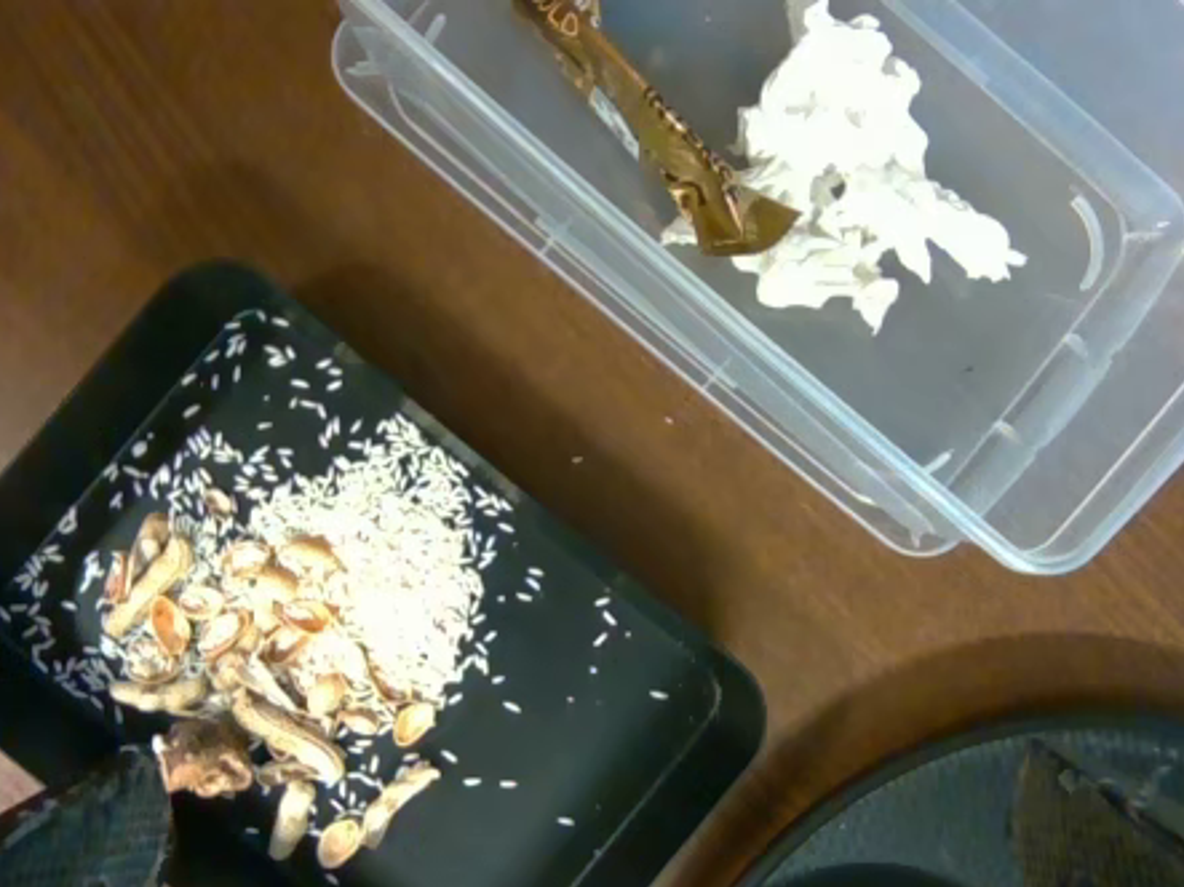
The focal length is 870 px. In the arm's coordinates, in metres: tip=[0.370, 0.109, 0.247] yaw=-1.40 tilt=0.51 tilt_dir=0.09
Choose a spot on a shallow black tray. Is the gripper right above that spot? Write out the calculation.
Shallow black tray: at (493, 882)
Where the gripper would land: (566, 605)
Error right in the picture: about -0.027 m
Error up in the picture: about -0.110 m
Picture right, in the arm's axes = (cos(yaw), sin(yaw)) = (cos(-1.40), sin(-1.40)) = (0.170, -0.985)
Picture up, in the arm's axes = (-sin(yaw), cos(yaw)) = (0.985, 0.170)
Move = error right * picture right + error up * picture up = -0.027 * (0.170, -0.985) + (-0.110) * (0.985, 0.170) = (-0.113, 0.008) m
Goal = tip + move = (0.370, 0.109) + (-0.113, 0.008) = (0.257, 0.117) m
Distance to move = sqrt((-0.113)^2 + 0.008^2) = 0.113 m
Lined up (within 0.02 m)? 0.113 >= 0.02, so no
